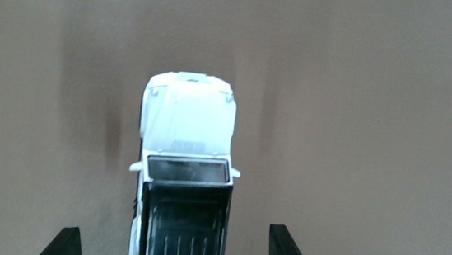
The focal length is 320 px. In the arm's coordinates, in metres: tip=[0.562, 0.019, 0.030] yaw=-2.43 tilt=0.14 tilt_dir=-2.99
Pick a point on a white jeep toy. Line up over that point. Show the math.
White jeep toy: pixel (187, 191)
Spot straight below the gripper: (176, 232)
Offset right in the picture ≈ 0.005 m
Offset up in the picture ≈ 0.027 m
Picture right, in the arm's axes = (cos(yaw), sin(yaw)) = (cos(-2.43), sin(-2.43)) = (-0.757, -0.653)
Picture up, in the arm's axes = (-sin(yaw), cos(yaw)) = (0.653, -0.757)
Move = offset right × picture right + offset up × picture up = 0.005 × (-0.757, -0.653) + 0.027 × (0.653, -0.757) = (0.014, -0.024) m
Goal = tip + move = (0.562, 0.019) + (0.014, -0.024) = (0.576, -0.005) m
Length of the move = √(0.014² + (-0.024)²) = 0.028 m
Lined up already (within 0.02 m)? 0.028 ≥ 0.02, so no
